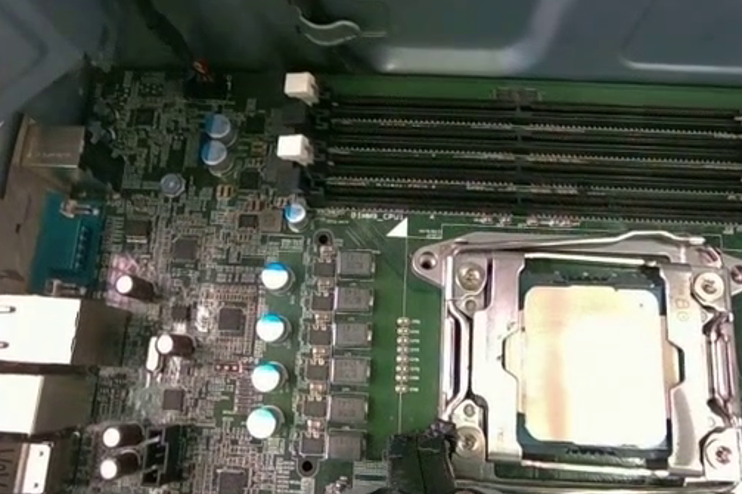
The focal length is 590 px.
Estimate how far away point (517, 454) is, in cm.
15.9
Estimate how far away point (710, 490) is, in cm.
16.0
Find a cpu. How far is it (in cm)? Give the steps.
Position in the image: (598, 363)
Opposite edges: (584, 285), (584, 444)
Size in the image = 444 - 285 = 159 px
Real size ≈ 4.4 cm
Depth = focal length × real size / size in the image = 590 × 4.4 / 159 = 16.3 cm
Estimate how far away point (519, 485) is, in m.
0.161
